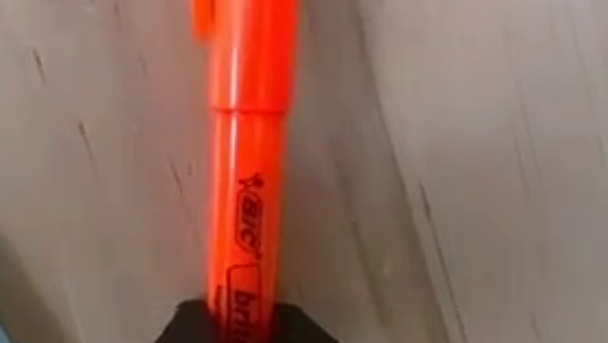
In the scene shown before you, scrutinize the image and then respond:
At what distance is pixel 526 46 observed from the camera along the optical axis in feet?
0.357

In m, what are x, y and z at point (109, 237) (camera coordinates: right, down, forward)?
(-0.029, 0.010, 0.101)

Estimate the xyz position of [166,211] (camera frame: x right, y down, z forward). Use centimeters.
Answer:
(-2.0, 0.6, 10.2)

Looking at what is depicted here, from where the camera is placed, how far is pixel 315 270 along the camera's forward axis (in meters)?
0.108

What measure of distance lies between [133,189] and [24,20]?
0.092 ft

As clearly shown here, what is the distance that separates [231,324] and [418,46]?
48mm

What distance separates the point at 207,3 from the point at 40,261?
0.145 feet

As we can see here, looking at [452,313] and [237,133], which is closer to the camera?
[237,133]

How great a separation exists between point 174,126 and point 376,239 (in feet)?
0.114

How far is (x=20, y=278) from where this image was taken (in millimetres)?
99

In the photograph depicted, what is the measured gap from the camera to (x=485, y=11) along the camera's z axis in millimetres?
107

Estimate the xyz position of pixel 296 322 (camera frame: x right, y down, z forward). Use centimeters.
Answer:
(-0.1, 2.1, 9.9)

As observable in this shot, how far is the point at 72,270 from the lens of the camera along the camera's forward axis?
100 millimetres

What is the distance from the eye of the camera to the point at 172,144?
10.1 cm

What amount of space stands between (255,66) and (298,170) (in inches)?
0.88

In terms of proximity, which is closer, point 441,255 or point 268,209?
point 268,209

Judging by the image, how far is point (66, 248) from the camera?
0.327 ft

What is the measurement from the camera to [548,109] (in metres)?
0.111

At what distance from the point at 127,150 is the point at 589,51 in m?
0.069

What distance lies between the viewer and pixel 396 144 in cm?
10.7
